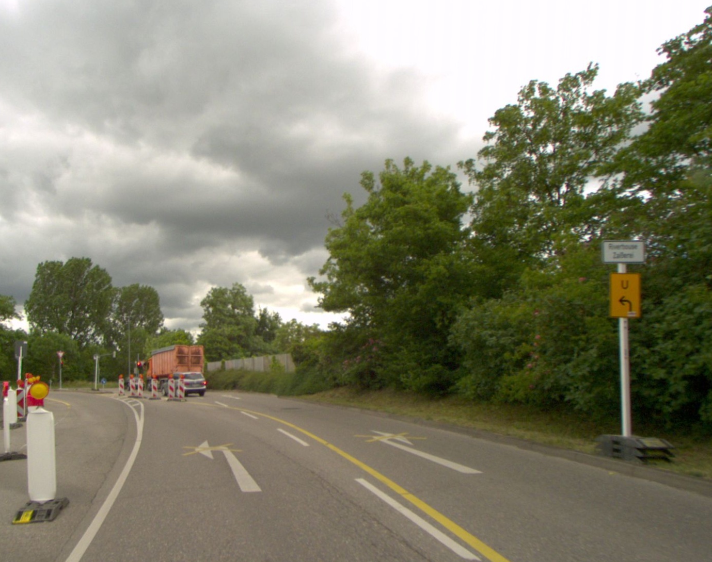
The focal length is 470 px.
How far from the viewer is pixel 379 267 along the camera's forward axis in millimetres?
16884

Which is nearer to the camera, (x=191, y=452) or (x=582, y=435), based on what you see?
(x=191, y=452)

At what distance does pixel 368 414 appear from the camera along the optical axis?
1546 centimetres

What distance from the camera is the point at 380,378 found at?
758 inches

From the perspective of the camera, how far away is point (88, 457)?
852 cm

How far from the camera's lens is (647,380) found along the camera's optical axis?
26.9ft

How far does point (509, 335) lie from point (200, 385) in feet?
67.5

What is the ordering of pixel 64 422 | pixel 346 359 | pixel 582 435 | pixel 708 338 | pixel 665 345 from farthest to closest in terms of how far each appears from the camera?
1. pixel 346 359
2. pixel 64 422
3. pixel 582 435
4. pixel 665 345
5. pixel 708 338

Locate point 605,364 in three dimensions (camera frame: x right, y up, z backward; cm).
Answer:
(368, -135, -815)

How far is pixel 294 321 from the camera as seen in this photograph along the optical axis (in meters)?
30.9

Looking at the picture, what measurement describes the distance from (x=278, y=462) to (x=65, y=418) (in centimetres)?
1249

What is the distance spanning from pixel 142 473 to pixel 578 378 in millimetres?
7434

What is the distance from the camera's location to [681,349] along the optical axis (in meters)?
8.68

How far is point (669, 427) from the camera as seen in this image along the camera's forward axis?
8649 mm

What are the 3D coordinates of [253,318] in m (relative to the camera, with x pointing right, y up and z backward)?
(-15.42, -5.29, -68.87)

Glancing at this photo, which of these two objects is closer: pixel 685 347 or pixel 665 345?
pixel 685 347

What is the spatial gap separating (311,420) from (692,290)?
33.2 ft

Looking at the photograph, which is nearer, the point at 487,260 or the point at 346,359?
the point at 487,260

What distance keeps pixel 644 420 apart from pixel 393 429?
5.52 metres

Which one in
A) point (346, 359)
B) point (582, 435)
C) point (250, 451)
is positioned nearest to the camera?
point (250, 451)

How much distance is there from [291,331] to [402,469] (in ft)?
78.1

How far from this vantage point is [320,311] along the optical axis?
21.5m

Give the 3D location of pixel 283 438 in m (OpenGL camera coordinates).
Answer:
(-1.80, -3.85, -11.14)
